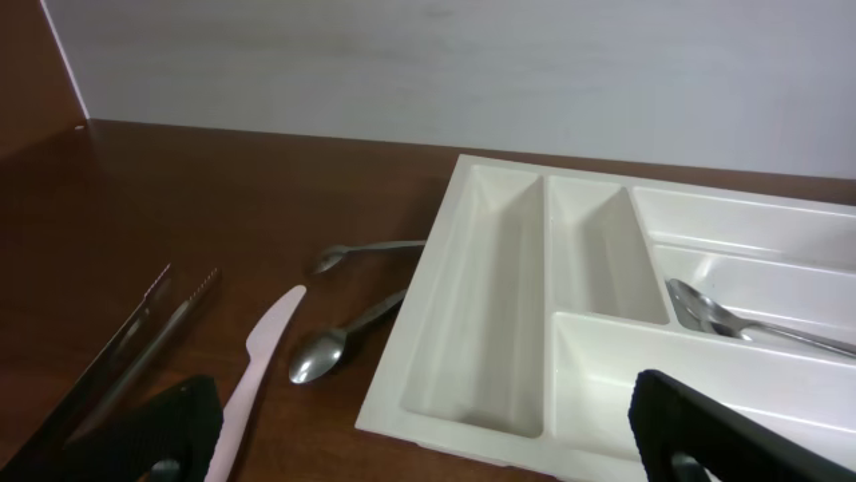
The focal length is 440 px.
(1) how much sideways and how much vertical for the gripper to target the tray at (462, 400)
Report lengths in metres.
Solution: right by 0.02m, down by 0.14m
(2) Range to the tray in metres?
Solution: around 0.28m
